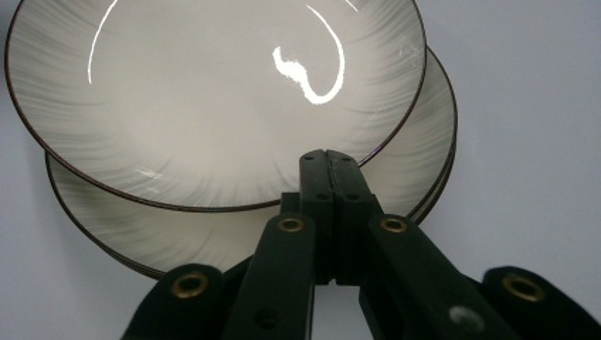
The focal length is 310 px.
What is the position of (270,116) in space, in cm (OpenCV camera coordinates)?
(-1.6, -2.9, 16.9)

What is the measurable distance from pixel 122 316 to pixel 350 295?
3.63 inches

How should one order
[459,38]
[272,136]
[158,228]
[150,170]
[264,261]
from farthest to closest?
[459,38], [272,136], [150,170], [158,228], [264,261]

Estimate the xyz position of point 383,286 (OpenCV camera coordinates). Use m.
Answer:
(0.018, 0.025, 0.066)

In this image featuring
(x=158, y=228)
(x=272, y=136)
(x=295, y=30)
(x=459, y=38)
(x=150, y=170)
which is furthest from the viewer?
(x=459, y=38)

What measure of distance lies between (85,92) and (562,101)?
0.886ft

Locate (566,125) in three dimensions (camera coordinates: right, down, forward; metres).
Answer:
(0.154, -0.026, 0.177)

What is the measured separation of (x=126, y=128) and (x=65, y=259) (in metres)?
0.065

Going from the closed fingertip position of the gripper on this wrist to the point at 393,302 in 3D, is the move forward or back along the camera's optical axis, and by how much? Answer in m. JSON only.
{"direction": "back", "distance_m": 0.049}

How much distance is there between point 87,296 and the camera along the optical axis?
0.126 metres

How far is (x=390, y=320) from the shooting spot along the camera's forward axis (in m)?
0.063

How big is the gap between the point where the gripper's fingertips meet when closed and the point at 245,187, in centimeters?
4.3

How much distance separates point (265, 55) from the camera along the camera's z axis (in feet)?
0.616

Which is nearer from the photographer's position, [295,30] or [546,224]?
[546,224]

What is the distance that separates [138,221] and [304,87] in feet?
0.367

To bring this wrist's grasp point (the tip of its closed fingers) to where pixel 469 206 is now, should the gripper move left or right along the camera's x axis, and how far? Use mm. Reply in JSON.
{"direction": "right", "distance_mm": 74}

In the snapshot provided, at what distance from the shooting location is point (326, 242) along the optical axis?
80mm

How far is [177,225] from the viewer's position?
119 mm

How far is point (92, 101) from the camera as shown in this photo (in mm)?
152

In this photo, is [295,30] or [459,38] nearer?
[295,30]

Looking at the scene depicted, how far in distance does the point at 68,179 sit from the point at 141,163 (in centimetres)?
2.7

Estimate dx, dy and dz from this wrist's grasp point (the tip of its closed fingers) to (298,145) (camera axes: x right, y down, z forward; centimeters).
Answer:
(-1.0, -1.9, 4.8)

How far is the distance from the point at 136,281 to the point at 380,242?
105 mm

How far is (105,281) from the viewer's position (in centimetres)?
12.9

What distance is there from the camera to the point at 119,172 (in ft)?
0.421

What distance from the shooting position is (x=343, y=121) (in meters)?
0.165

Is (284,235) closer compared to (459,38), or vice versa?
(284,235)
